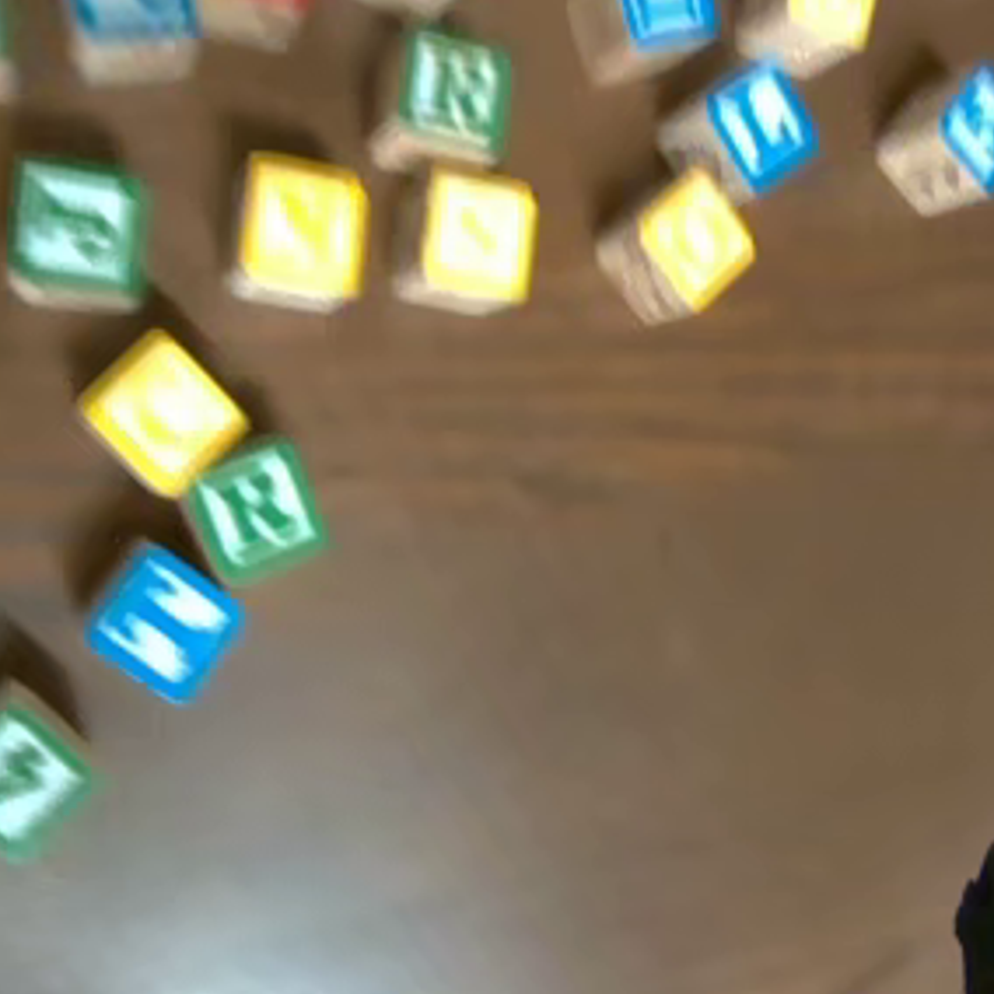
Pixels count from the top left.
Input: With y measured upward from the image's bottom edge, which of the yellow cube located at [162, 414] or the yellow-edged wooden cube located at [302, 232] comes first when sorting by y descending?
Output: The yellow-edged wooden cube.
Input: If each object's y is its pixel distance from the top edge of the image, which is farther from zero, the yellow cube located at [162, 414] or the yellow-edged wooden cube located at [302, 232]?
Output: The yellow cube.
